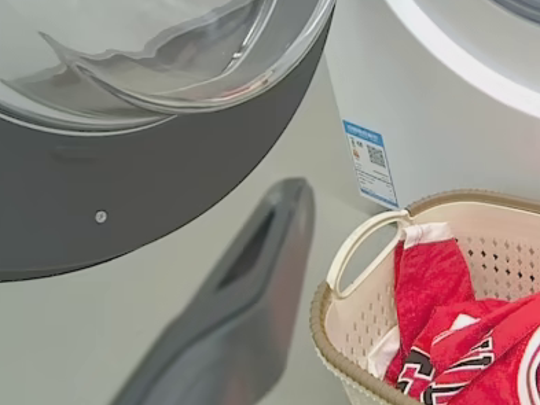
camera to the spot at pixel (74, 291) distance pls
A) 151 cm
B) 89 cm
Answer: B
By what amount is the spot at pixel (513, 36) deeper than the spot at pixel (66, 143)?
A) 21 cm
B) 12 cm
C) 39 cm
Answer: B
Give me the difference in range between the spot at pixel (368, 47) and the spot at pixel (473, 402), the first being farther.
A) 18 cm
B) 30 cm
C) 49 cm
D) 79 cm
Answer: A
